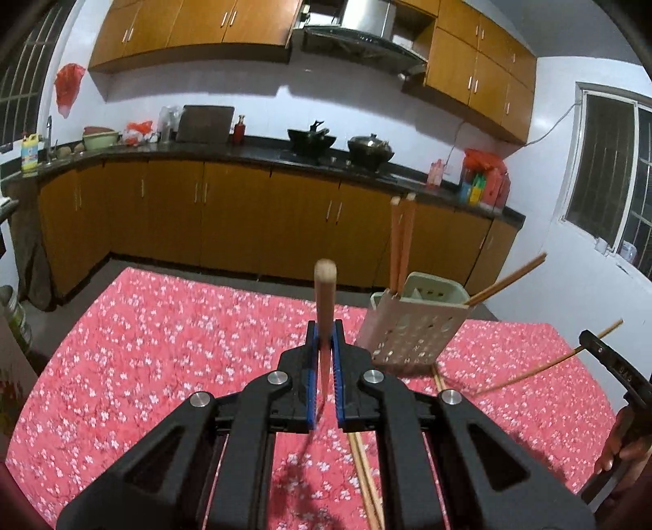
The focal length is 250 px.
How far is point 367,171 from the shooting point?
1.502 metres

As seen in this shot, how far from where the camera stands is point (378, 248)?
5.073 feet

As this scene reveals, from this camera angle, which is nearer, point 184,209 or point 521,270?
point 521,270

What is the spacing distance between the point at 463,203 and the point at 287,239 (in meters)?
1.210

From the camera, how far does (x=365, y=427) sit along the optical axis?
63mm

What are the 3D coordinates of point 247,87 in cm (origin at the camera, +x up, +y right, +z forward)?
(128.9, -56.2, 143.5)

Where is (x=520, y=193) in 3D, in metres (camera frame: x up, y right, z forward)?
(0.610, 1.658, 1.601)

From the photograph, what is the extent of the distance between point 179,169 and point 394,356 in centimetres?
138.1

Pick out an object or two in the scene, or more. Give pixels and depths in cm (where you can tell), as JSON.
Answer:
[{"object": "cloth", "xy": [345, 483]}, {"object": "wooden chopstick", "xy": [325, 294]}, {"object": "counter", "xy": [245, 155], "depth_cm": 123.8}, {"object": "perforated beige utensil holder", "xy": [414, 326], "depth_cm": 29.5}, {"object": "red floral tablecloth", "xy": [163, 347], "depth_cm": 28.4}]

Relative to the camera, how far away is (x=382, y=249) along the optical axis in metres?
1.553

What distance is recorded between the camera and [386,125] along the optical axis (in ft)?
5.540

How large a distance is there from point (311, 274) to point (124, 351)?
135.1cm

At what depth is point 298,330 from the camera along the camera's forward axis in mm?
390

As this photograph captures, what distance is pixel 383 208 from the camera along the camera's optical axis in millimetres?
1422

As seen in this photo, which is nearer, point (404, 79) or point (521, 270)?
point (521, 270)

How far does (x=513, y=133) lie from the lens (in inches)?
55.73

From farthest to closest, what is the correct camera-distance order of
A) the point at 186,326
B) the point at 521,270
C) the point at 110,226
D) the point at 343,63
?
the point at 343,63 → the point at 110,226 → the point at 186,326 → the point at 521,270

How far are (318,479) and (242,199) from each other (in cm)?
132.2
